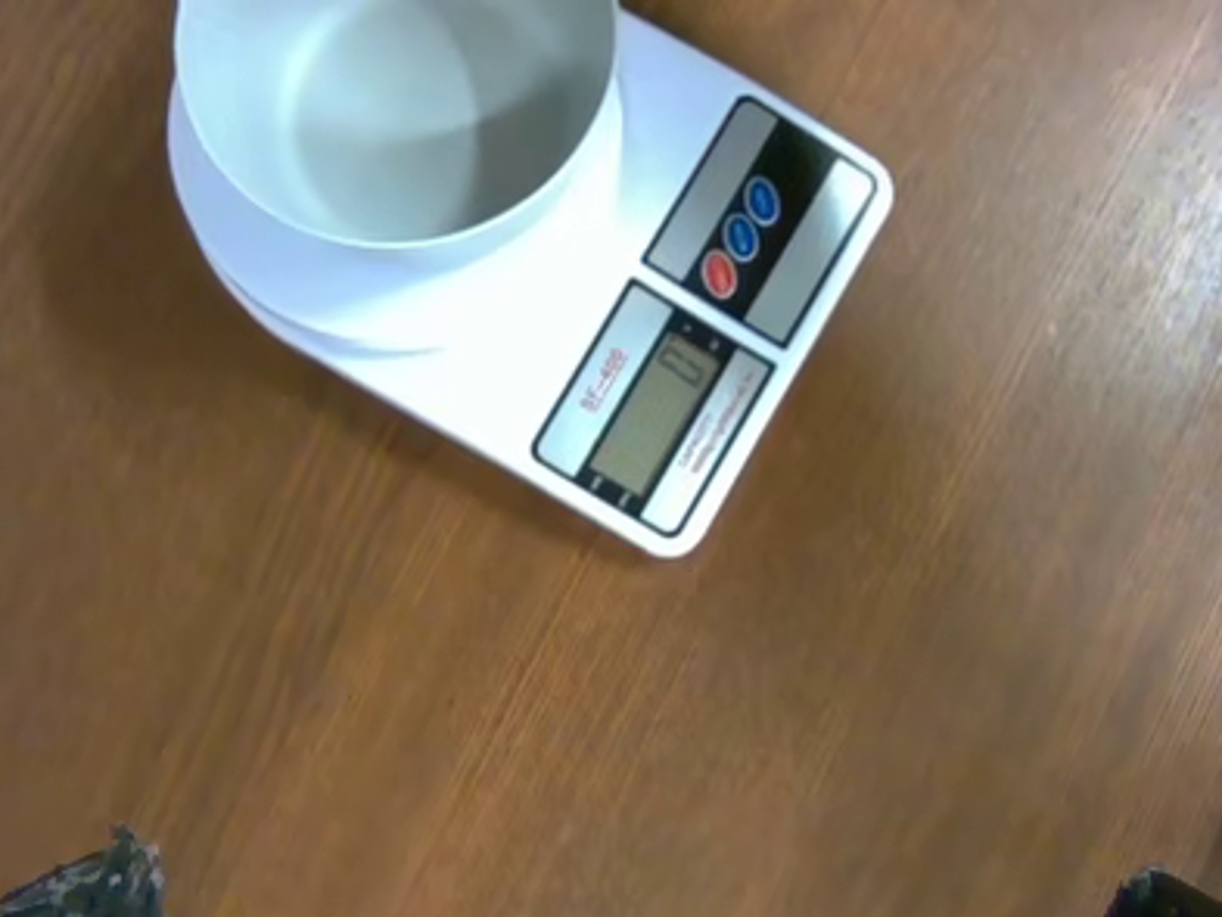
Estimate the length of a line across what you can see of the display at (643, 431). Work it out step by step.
Actual size ≈ 5.1 cm
Endpoints: (615, 480), (695, 347)
Size in the image = √((695 - 615)² + (480 - 347)²) = 155 px
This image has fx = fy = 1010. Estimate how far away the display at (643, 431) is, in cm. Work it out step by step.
Distance = focal length × actual size / size in the image = 1010 × 5.1 / 155 = 33.2 cm
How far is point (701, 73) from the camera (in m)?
0.34
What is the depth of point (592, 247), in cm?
32.8
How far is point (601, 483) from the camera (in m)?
0.33
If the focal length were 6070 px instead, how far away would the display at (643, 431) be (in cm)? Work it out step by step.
Distance = focal length × actual size / size in the image = 6070 × 5.1 / 155 = 199.7 cm
